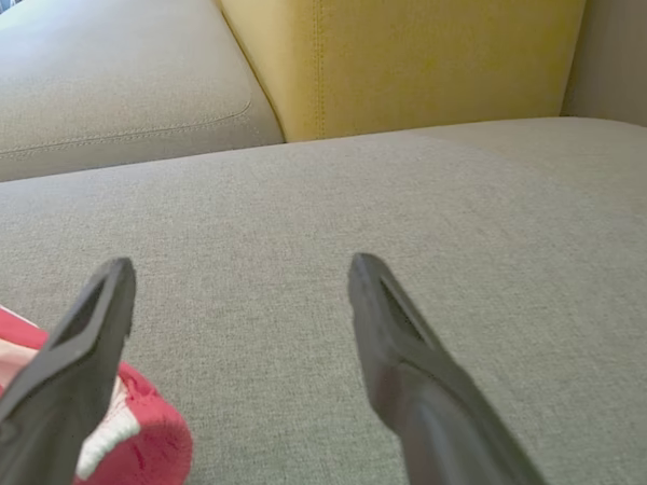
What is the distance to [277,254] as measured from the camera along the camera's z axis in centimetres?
29.2

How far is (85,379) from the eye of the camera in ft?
0.254

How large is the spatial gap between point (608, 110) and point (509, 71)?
10.8cm

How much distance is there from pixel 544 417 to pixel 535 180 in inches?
7.70

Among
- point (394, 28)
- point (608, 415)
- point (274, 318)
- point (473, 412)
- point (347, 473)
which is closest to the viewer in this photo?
point (473, 412)

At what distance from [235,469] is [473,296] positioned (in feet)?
0.460

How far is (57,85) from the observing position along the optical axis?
625 mm

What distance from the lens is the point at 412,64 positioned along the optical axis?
1.837 feet

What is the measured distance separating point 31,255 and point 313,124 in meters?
0.375

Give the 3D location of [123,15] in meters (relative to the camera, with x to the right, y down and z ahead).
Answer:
(-0.379, -0.435, 0.955)

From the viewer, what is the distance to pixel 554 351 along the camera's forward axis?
9.51 inches

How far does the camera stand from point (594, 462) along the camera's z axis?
0.200 m

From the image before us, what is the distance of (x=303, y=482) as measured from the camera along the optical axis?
18.9cm

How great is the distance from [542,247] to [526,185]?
2.89 inches

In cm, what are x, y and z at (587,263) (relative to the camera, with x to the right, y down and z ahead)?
(13.2, 1.0, 29.3)

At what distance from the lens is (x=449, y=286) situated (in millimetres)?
275

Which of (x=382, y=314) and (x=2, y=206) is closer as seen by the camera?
(x=382, y=314)

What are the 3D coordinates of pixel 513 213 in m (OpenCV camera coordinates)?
(0.110, -0.017, 0.332)

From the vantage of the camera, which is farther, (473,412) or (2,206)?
(2,206)

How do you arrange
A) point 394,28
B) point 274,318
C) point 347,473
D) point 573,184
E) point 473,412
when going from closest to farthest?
point 473,412 < point 347,473 < point 274,318 < point 573,184 < point 394,28

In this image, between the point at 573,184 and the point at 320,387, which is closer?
the point at 320,387

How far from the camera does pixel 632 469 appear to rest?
0.653ft

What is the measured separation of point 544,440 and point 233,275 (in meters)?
0.154
